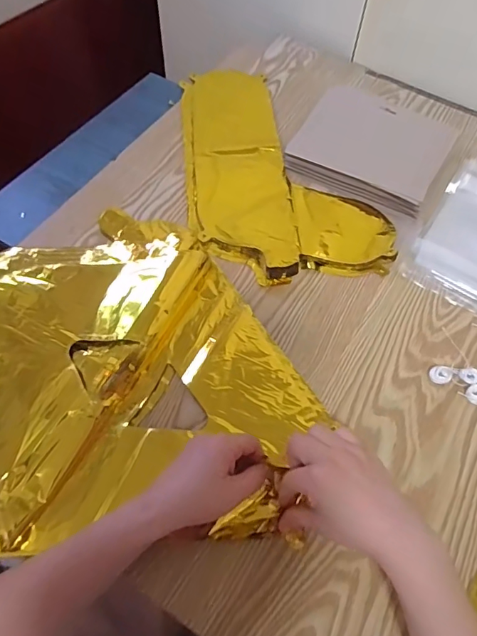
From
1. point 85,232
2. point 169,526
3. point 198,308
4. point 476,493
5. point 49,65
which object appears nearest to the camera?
point 169,526

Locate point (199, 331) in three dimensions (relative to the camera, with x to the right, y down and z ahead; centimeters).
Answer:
(-4.3, 1.5, 51.1)

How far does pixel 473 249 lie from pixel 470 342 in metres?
0.154

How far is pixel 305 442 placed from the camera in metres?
0.387

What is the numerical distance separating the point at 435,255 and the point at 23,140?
1.005 m

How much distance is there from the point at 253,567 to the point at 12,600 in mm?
188

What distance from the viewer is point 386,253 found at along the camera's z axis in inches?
22.29

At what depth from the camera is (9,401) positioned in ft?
1.491

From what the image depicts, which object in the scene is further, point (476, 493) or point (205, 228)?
point (205, 228)

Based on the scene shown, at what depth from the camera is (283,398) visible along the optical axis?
476mm

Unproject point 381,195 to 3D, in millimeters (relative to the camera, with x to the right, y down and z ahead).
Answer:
(199, -171, 642)

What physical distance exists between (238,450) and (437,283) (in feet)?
1.097

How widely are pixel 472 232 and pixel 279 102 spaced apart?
0.357 metres

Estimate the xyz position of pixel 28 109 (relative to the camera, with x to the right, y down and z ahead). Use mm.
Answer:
(-491, -488, 1083)

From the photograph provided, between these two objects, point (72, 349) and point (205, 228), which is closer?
point (72, 349)

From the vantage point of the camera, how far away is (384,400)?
486 mm

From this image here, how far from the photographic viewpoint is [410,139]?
66.8 centimetres

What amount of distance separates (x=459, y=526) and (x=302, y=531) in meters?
0.146

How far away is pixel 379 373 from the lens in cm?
50.1

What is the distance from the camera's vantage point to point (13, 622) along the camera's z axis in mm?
328

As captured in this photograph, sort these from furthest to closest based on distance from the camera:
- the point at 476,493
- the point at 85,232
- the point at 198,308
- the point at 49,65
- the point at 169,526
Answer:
the point at 49,65, the point at 85,232, the point at 198,308, the point at 476,493, the point at 169,526

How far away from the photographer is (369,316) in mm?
537

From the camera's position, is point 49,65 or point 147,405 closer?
point 147,405
